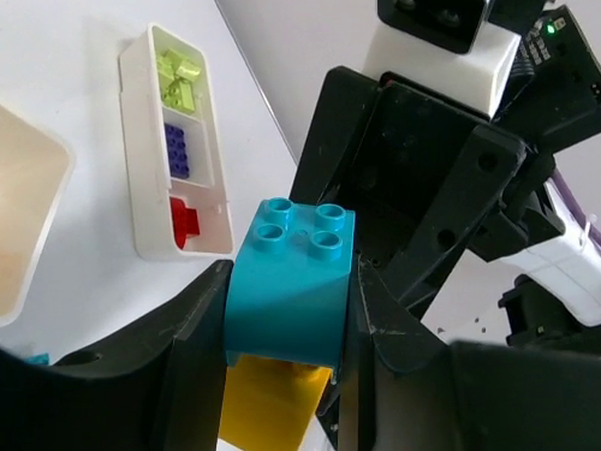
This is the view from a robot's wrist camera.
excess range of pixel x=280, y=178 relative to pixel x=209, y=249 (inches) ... 9.8
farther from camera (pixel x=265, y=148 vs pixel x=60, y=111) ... pixel x=265, y=148
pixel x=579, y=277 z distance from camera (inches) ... 15.2
